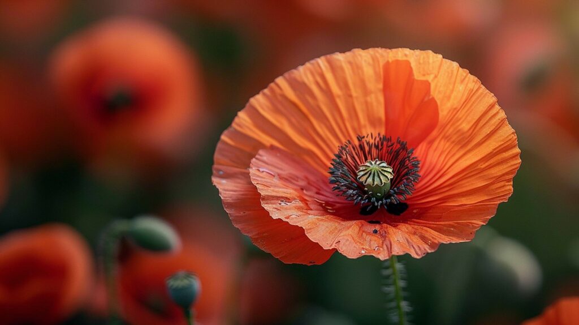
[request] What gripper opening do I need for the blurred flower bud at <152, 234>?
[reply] Somewhere near 0.9 cm.
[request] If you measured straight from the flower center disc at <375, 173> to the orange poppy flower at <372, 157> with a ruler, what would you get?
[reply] Close to 1.5 cm.
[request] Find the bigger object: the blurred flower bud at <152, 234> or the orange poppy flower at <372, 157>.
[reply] The orange poppy flower, by longest dimension.
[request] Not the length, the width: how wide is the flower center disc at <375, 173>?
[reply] Close to 2.1 cm.
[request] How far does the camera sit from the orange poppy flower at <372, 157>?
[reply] The orange poppy flower at <372, 157> sits about 31.4 cm away.
